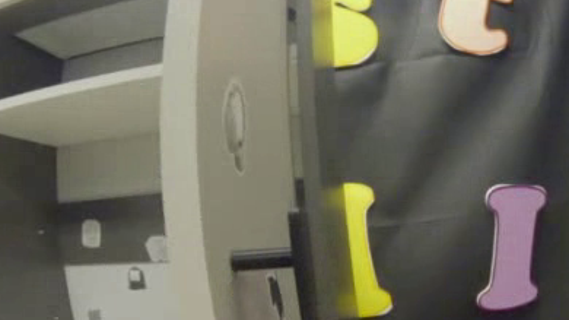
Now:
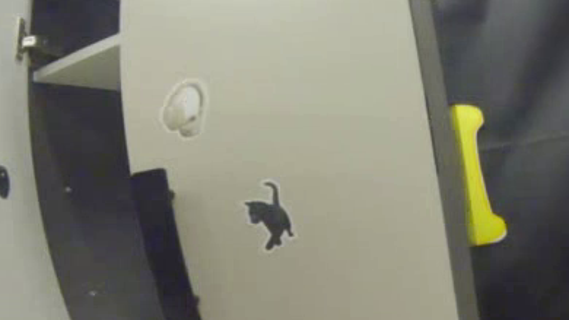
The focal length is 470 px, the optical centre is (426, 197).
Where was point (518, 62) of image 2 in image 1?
[411, 143]
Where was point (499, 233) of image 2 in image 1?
[384, 306]
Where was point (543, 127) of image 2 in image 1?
[431, 208]
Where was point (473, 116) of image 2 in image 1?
[363, 194]
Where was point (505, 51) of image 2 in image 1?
[399, 133]
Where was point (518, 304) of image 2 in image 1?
out of view
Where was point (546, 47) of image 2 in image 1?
[438, 128]
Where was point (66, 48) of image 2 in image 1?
out of view
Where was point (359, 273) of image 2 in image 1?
out of view
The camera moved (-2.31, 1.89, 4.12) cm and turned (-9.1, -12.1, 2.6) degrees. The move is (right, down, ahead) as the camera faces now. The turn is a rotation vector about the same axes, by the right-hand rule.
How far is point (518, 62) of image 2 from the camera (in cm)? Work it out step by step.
Same point in image 1: (411, 143)
Lens distortion: too large to triangulate
Depth by eye ≈ 87.2 cm
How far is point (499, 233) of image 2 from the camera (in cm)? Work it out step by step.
Same point in image 1: (384, 306)
Lens distortion: too large to triangulate
Depth by eye ≈ 91.6 cm
